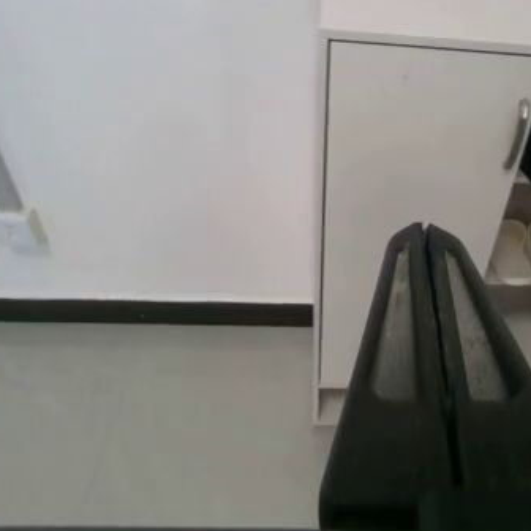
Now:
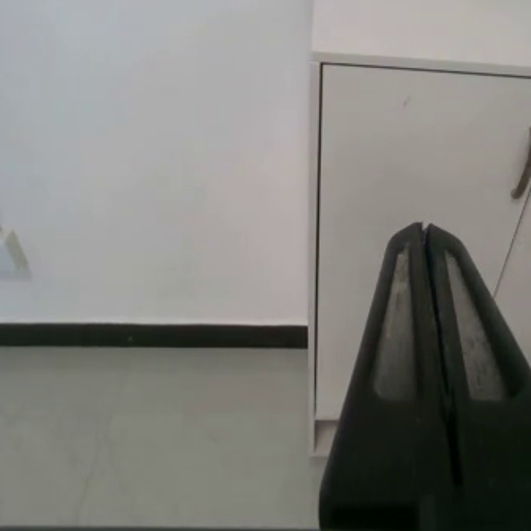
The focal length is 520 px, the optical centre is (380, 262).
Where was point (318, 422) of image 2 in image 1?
[322, 391]
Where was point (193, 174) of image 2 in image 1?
[206, 154]
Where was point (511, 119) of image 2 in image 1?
[502, 94]
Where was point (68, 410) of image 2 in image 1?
[85, 381]
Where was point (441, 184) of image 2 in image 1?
[439, 155]
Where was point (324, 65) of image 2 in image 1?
[332, 42]
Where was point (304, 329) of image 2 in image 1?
[309, 307]
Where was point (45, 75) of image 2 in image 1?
[69, 58]
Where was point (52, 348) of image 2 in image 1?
[69, 324]
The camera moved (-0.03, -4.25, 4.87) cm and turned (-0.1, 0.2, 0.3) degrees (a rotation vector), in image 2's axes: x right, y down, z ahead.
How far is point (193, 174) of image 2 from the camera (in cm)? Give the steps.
Match in image 1: (206, 154)
Lens distortion: small
Without the rotation = (206, 154) rotated by (0.1, -0.2, -0.3) degrees = (203, 154)
Shift in y = 154 - 174 = -20 px
Pixels from centre = 154 - 262 = -108 px
Depth = (focal length × move down - pixels from centre × move ahead) / shift = (520 × (-4.25) - (-108) × 4.87) / (-20) = (-2210 - (-525.96)) / (-20) = -1684.04 / (-20) = 84.2 cm
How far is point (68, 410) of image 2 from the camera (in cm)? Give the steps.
Match in image 1: (85, 381)
Lens distortion: small
Without the rotation = (85, 381) rotated by (0.1, -0.2, -0.3) degrees = (83, 382)
Shift in y = 382 - 410 = -28 px
Pixels from centre = 382 - 262 = 120 px
Depth = (focal length × move down - pixels from centre × move ahead) / shift = (520 × (-4.25) - 120 × 4.87) / (-28) = (-2210 - 584.4) / (-28) = -2794.4 / (-28) = 99.8 cm
